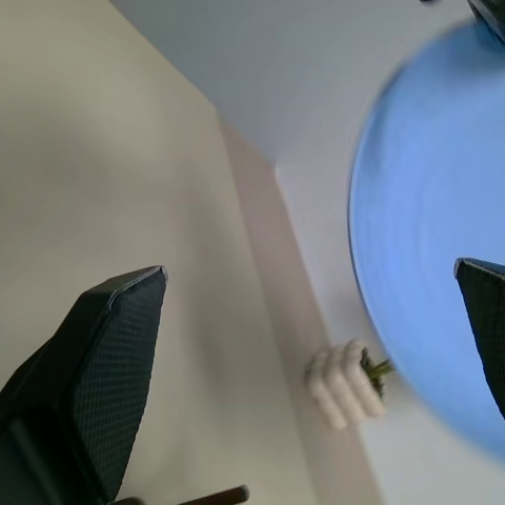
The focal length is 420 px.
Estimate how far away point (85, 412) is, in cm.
6.1
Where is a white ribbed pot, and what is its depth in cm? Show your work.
Location: (344, 382)
Endpoints: (310, 396), (367, 377)
Apparent size = sqrt((367 - 310)^2 + (396 - 377)^2) = 60 px
Physical size ≈ 7.8 cm
Depth = focal length * physical size / apparent size = 420 * 7.8 / 60 = 54.6 cm
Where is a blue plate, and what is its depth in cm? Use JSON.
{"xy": [444, 210], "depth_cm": 19.4}
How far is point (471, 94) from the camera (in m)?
0.200
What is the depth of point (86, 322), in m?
0.068
